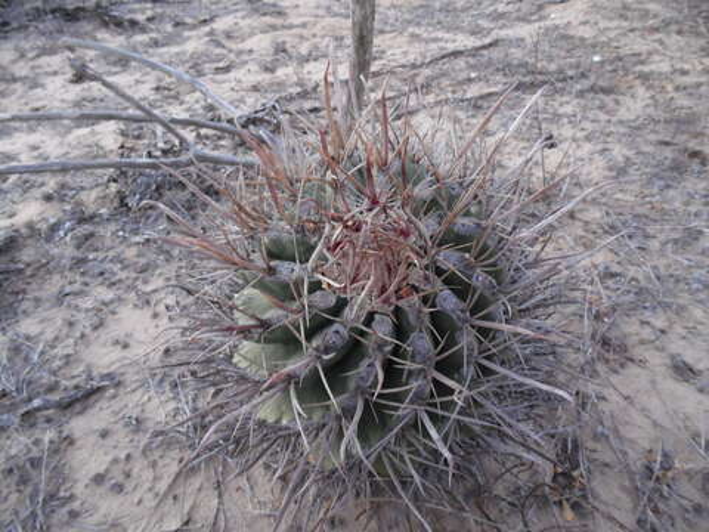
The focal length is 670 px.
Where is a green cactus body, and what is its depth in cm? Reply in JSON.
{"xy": [361, 319], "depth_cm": 48.1}
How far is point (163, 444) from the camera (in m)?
0.687
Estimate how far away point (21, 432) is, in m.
0.697
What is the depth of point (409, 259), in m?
0.483
